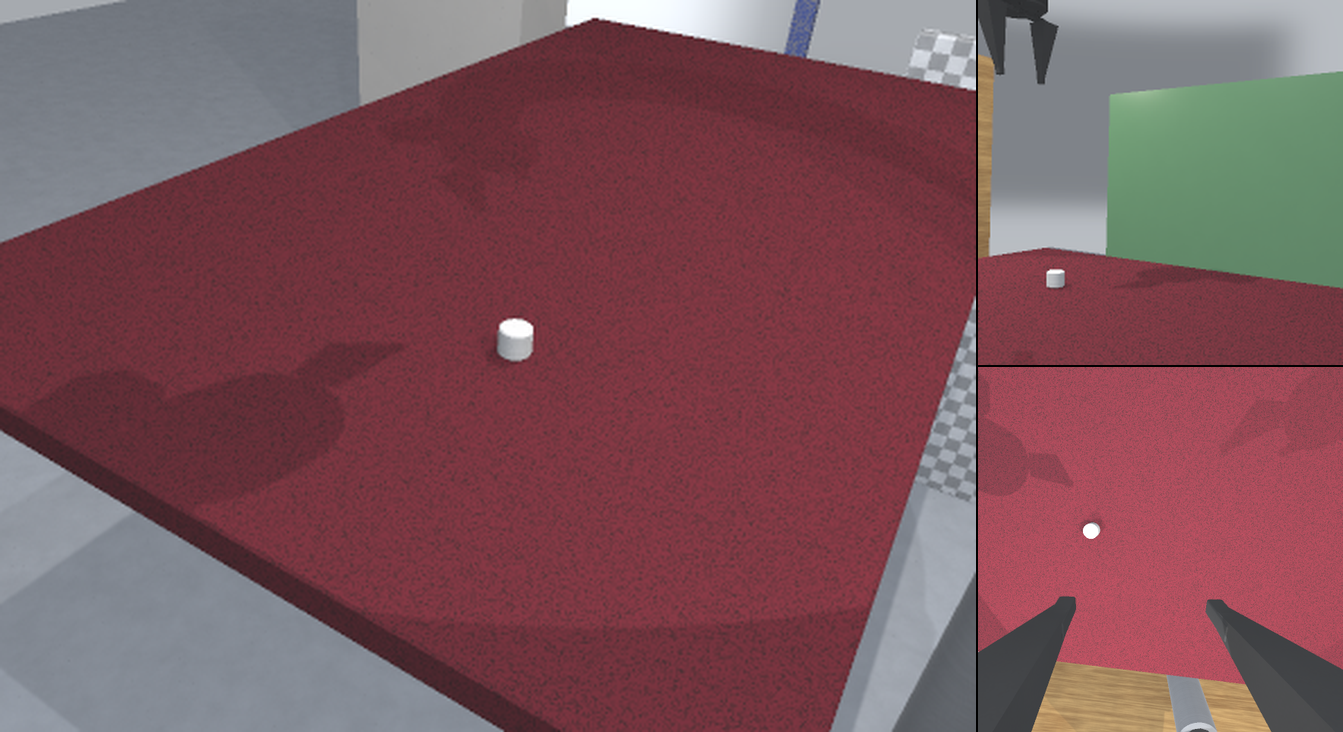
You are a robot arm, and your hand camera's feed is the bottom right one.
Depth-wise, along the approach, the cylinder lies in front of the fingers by 27.7 cm.
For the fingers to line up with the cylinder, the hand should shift 6.9 cm left.
